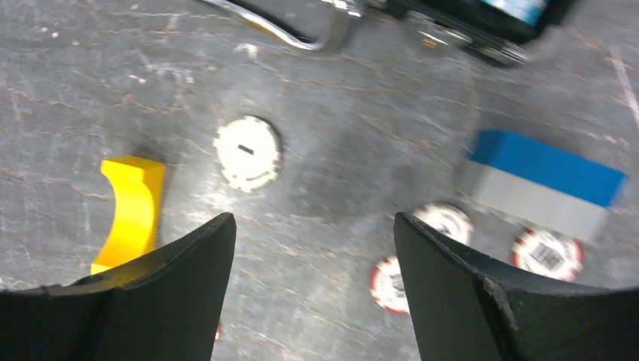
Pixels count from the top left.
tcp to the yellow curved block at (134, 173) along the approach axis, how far About 0.040 meters.
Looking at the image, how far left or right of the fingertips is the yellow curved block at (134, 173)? 0.105 meters to the left.
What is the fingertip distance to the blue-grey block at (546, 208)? About 0.118 meters.
